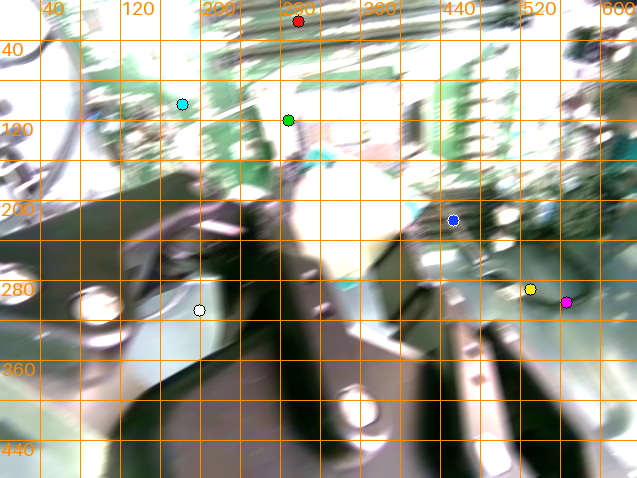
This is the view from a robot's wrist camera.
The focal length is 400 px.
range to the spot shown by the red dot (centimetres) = 18.8
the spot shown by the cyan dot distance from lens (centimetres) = 21.5
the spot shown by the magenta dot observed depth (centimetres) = 21.6
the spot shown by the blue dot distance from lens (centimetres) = 20.5
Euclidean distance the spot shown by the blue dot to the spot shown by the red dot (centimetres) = 12.6
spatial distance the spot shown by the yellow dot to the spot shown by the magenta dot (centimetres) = 2.0
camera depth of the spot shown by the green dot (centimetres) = 21.4
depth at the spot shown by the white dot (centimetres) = 25.2
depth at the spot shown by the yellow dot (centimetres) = 23.2
